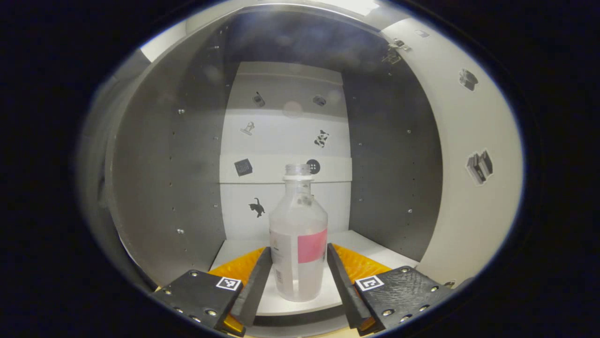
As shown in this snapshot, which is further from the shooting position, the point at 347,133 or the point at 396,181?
the point at 347,133

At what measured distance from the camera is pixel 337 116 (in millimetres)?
412

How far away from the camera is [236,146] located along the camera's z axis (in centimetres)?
33.9

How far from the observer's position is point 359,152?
14.64 inches

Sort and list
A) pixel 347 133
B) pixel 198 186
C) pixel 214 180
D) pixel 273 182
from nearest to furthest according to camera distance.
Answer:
pixel 198 186
pixel 214 180
pixel 273 182
pixel 347 133

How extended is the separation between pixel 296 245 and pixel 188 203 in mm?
156

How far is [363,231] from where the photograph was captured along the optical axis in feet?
1.102

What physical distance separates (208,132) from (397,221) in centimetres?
40.9

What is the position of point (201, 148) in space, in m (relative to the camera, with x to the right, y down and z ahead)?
(-0.163, -0.045, 0.211)

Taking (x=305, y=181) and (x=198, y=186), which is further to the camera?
(x=198, y=186)

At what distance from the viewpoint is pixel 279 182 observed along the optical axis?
0.358 m

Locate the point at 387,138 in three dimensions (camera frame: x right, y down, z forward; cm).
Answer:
(18.7, -8.1, 26.9)

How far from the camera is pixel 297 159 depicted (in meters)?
0.373

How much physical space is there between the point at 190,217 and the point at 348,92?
52.9 centimetres

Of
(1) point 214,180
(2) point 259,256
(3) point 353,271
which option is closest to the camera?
(3) point 353,271

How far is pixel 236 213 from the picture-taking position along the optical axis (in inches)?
13.08

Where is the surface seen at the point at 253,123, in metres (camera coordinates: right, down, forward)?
(-0.115, -0.141, 0.353)

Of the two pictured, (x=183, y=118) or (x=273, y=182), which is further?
(x=273, y=182)

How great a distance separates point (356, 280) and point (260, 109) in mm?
421

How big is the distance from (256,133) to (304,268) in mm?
340

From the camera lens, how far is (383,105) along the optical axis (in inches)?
10.45

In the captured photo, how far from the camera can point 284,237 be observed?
11.1 centimetres

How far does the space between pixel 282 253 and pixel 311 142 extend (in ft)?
1.064
